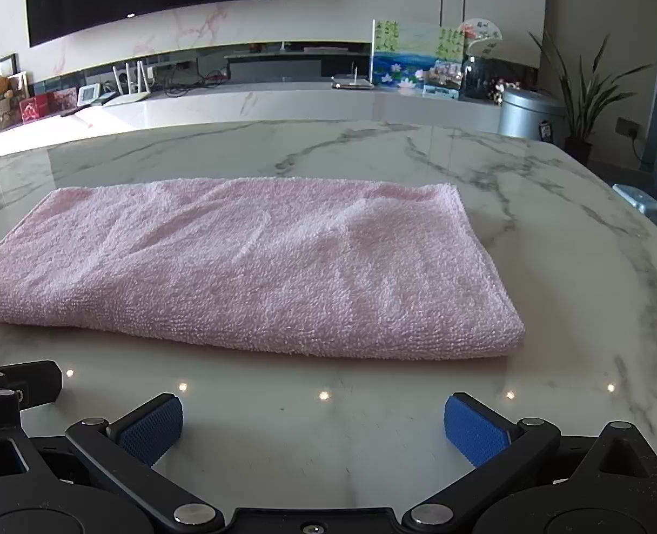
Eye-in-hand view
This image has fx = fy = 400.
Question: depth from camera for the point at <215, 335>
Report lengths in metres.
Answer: 0.167 metres

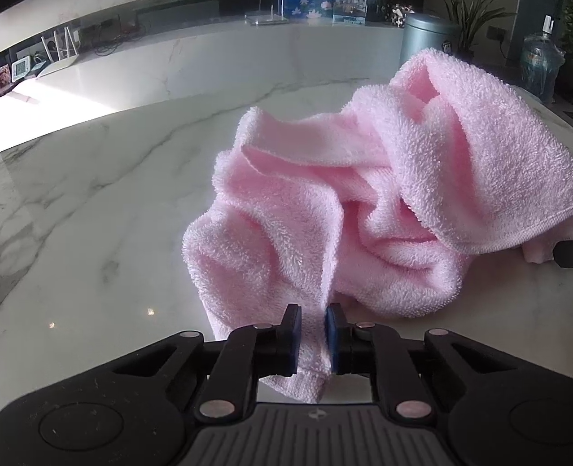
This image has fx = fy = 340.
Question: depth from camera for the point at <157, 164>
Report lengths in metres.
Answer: 0.284 metres

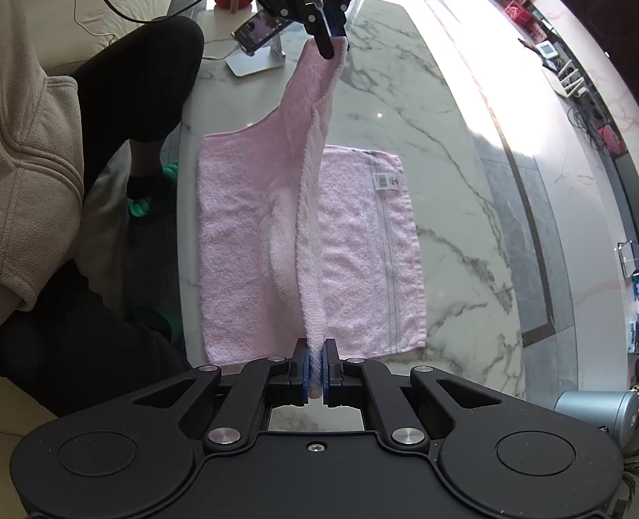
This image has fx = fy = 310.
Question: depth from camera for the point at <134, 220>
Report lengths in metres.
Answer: 0.742 metres

